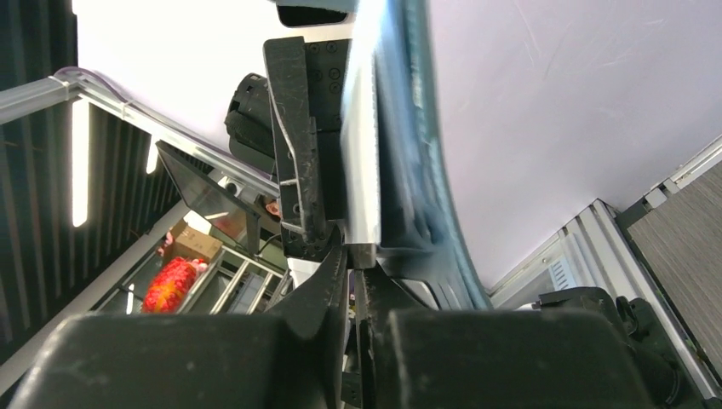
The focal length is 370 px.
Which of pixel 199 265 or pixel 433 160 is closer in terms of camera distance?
pixel 433 160

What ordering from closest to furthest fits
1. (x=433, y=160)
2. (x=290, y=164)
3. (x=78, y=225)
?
(x=433, y=160)
(x=290, y=164)
(x=78, y=225)

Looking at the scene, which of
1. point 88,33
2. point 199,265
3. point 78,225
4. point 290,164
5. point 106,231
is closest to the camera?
point 290,164

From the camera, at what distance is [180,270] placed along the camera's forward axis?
146.45 inches

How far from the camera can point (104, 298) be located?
3763mm

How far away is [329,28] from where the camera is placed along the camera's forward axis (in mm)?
223

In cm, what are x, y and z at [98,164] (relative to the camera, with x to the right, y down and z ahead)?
(-210.9, -36.1, 298.0)

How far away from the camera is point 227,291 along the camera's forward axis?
3.964 m

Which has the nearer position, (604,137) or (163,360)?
(163,360)

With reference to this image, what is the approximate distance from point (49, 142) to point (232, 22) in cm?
265.8

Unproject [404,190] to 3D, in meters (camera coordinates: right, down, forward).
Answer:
(0.012, -0.005, 0.092)

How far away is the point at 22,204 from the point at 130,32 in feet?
8.835

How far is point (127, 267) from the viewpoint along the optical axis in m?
3.987

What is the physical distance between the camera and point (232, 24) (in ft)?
1.861

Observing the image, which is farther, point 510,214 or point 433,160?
point 510,214

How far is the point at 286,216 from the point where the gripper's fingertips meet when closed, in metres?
0.061

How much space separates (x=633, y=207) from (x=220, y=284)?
4.119 metres

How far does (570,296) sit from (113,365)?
1.420 feet

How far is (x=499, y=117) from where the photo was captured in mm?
577

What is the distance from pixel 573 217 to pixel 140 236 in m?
4.595

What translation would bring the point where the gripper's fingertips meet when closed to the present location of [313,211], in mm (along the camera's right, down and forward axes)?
(-13, -17, -12)

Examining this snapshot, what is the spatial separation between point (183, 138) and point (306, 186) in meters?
0.653

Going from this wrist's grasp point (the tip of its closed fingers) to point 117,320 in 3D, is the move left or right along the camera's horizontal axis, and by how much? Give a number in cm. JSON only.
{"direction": "left", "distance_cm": 1.9}

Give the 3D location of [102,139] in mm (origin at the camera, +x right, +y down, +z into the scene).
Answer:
(-2010, -552, 2887)

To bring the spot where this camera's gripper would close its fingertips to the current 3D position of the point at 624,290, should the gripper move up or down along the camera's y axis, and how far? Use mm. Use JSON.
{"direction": "down", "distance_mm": 91}

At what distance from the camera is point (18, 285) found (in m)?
2.827

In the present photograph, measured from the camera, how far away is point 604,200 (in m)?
0.622
